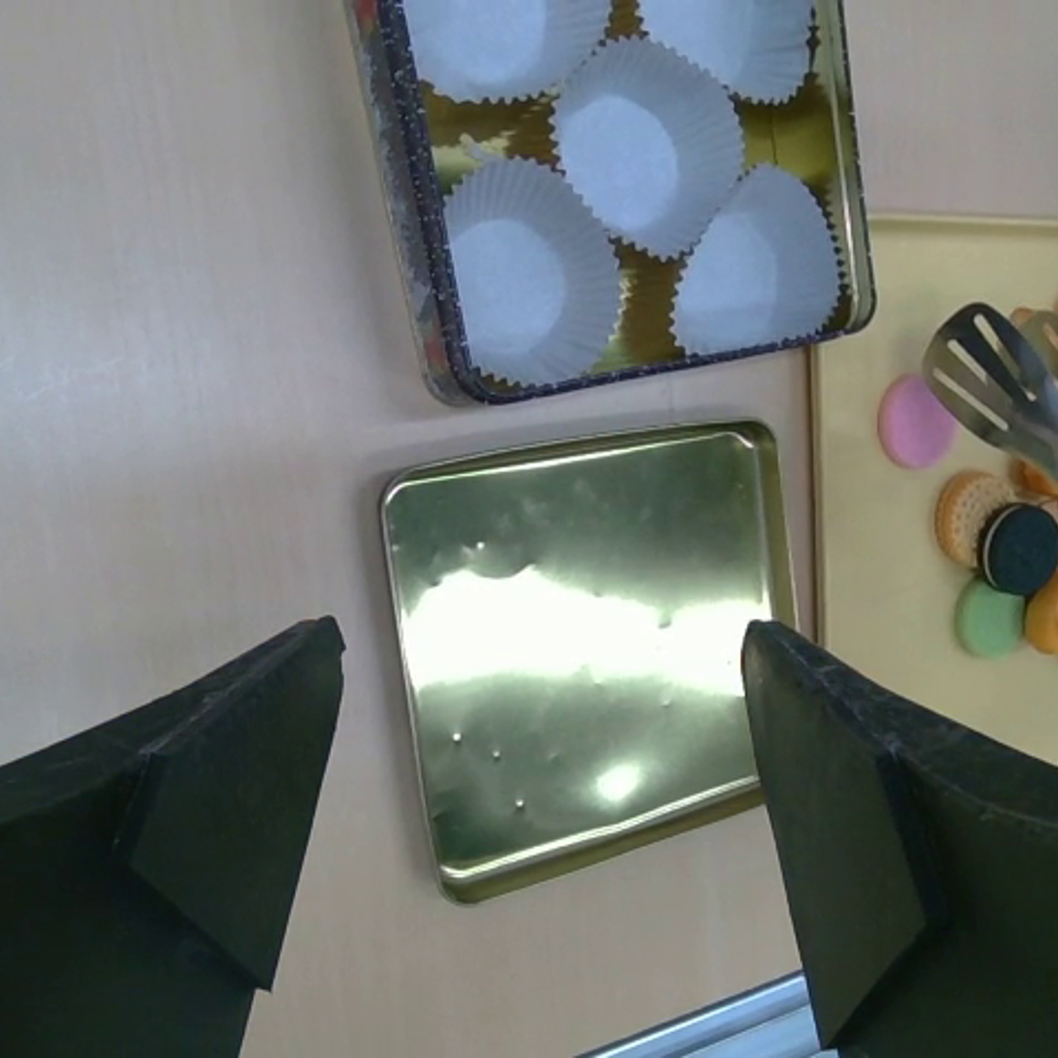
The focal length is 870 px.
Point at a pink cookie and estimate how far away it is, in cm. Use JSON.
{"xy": [913, 424], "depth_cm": 41.1}
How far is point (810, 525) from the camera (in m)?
0.399
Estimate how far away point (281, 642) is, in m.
0.130
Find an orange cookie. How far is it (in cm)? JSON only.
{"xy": [973, 494], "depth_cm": 42.2}
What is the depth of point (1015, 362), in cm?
34.7
